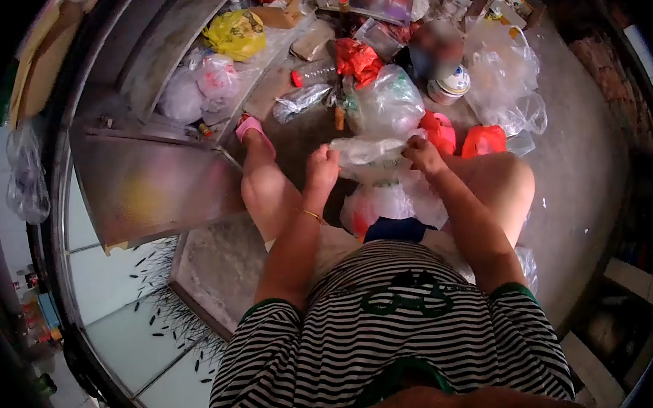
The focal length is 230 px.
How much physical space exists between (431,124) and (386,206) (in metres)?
0.324

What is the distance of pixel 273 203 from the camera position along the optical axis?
0.469 meters

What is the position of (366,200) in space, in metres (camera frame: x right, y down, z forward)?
(0.127, -0.010, 0.734)

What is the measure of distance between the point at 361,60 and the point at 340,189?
463mm

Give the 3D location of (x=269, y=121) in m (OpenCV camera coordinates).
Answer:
(-0.230, -0.330, 0.871)

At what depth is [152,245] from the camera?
0.705 meters

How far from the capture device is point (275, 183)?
19.19 inches

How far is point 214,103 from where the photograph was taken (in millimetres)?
762

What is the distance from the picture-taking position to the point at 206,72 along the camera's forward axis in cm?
63.8

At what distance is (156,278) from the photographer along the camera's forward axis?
818mm

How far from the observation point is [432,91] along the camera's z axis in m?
0.713

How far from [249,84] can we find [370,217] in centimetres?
65.4

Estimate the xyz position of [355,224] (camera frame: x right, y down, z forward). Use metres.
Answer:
(0.093, 0.065, 0.736)

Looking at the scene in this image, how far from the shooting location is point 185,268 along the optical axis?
1.019 metres

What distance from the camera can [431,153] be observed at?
0.423 metres

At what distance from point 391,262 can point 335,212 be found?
0.458 m
